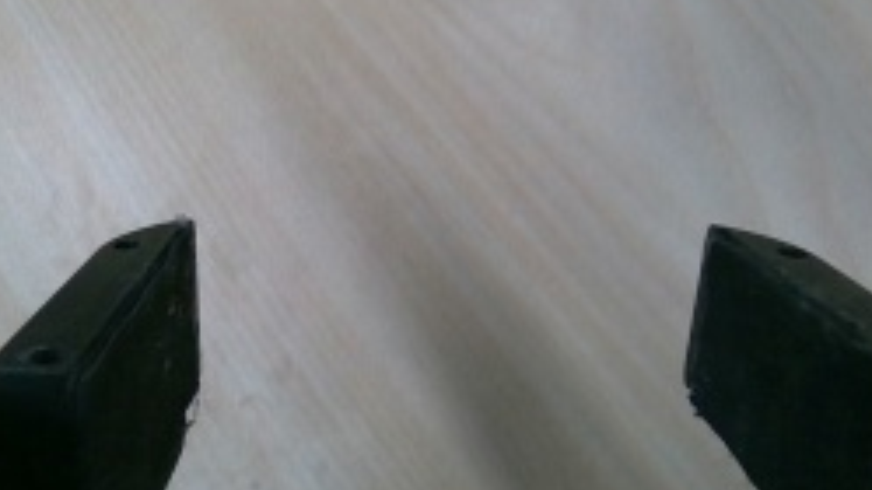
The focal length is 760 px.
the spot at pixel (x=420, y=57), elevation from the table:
0cm
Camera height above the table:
16cm
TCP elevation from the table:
5cm
